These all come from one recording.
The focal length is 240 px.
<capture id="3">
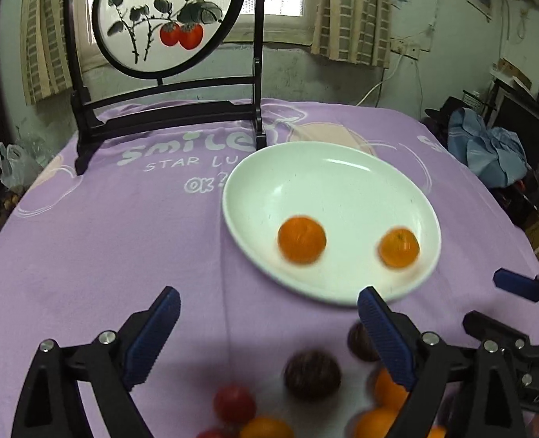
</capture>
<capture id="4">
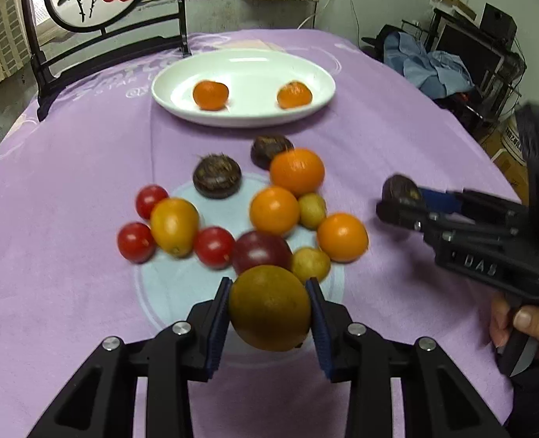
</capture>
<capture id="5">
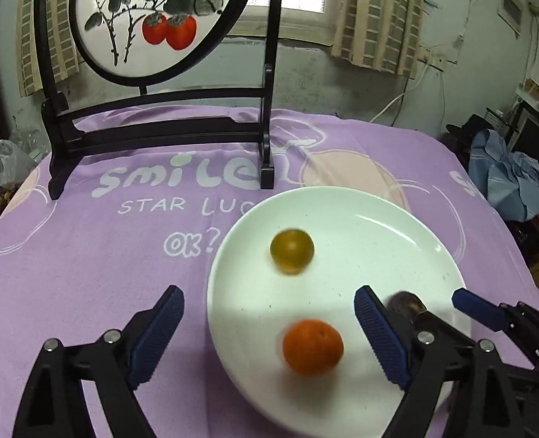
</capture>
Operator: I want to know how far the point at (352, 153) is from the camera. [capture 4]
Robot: ~24.8 centimetres
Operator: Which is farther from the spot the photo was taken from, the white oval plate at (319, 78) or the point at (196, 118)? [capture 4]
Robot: the white oval plate at (319, 78)
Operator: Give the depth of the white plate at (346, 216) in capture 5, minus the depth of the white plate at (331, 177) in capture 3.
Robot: -6.3 centimetres
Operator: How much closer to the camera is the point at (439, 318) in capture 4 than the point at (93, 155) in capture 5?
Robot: 18.6 centimetres
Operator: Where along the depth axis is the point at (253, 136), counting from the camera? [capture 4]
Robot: ~25.3 centimetres
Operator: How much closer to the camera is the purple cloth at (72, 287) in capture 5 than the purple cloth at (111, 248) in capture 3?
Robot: 4.8 centimetres
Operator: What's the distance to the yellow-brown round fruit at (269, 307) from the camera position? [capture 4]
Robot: ~9.0 centimetres
